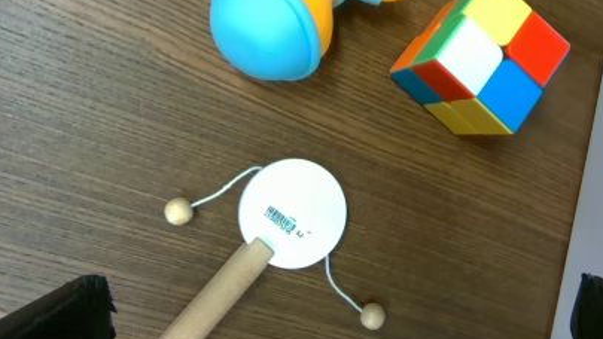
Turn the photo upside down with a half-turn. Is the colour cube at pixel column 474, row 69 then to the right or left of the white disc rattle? left
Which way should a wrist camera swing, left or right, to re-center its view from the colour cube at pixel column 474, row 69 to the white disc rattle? left
